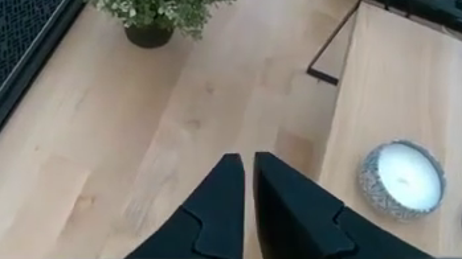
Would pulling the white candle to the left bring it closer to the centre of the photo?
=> yes
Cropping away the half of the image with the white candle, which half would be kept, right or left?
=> left
